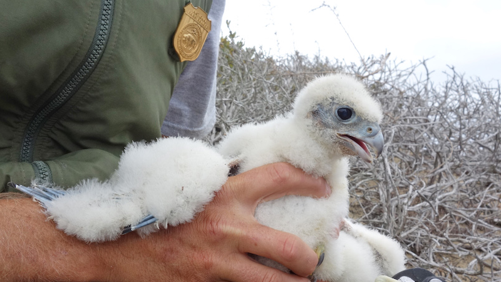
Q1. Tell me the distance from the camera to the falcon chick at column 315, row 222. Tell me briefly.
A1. The depth is 44.4 cm.

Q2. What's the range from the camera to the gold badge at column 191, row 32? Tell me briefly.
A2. Roughly 46.0 cm from the viewpoint.

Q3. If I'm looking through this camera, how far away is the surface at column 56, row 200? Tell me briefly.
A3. About 39.0 cm.

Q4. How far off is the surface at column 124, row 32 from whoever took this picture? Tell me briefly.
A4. I'd say 40.4 cm.

